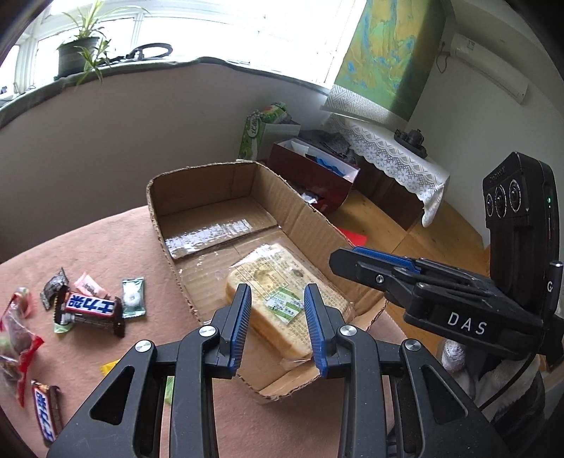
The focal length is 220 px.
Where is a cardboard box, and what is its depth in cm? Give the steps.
Pixel: (292, 166)
Opposite edges: (270, 154), (348, 194)
Size in the image = sqrt((348 - 270)^2 + (194 - 154)^2) = 88 px
True size ≈ 30.4 cm
Depth = focal length * true size / size in the image = 220 * 30.4 / 88 = 76.0 cm
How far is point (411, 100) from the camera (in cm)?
141.6
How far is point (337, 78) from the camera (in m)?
0.82
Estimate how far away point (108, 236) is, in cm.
21.6
